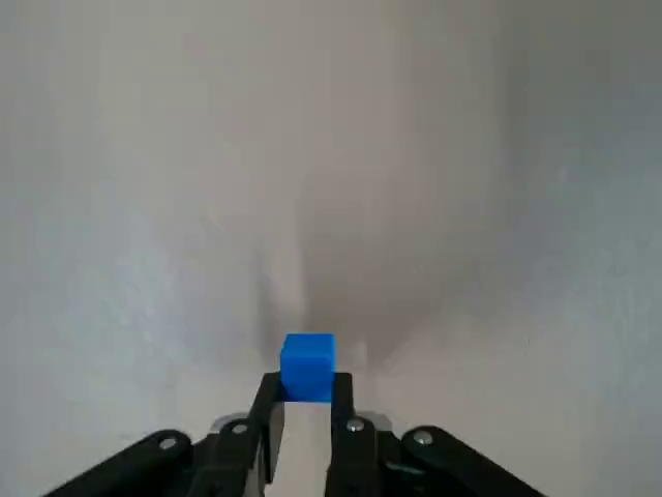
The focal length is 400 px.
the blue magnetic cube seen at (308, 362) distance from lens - 0.14 m.
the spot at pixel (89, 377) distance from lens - 0.19 m.
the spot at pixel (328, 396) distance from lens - 0.14 m.
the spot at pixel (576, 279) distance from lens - 0.18 m.
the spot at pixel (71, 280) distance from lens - 0.18 m.
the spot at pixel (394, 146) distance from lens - 0.18 m.
